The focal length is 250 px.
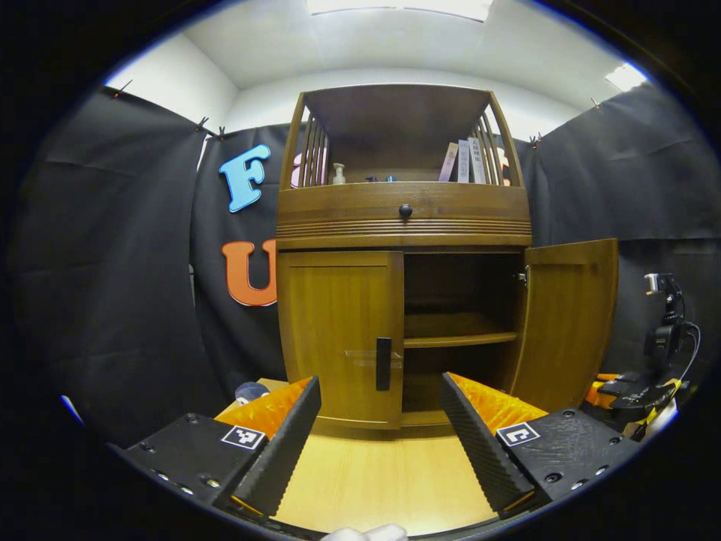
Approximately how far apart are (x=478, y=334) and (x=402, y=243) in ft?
0.96

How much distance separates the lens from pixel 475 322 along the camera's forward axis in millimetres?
595

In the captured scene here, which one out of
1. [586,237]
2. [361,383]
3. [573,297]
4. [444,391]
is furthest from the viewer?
[586,237]

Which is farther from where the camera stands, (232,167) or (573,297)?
(232,167)

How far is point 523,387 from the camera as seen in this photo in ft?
1.29

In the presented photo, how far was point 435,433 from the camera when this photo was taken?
53.5 cm

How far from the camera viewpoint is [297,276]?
0.52 m

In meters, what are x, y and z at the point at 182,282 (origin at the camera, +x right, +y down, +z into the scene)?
(-0.805, 0.054, 0.860)

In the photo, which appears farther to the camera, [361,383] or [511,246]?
[361,383]

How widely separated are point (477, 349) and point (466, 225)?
1.848 feet

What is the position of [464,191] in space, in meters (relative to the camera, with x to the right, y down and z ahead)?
(0.221, -0.197, 0.458)

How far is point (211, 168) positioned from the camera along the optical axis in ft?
3.17

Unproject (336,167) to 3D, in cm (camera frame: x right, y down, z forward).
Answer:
(-9.8, -44.5, 83.6)

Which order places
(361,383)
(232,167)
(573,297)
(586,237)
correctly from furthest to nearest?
1. (232,167)
2. (586,237)
3. (361,383)
4. (573,297)

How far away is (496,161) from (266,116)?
4.062ft

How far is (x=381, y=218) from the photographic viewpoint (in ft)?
1.61

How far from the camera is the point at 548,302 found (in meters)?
0.36

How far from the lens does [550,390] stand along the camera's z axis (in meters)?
0.30

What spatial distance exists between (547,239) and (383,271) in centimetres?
107.1

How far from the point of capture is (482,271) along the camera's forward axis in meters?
0.74

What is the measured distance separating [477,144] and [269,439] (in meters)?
0.93

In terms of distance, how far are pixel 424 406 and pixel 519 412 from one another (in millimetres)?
664

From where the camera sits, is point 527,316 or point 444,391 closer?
point 444,391
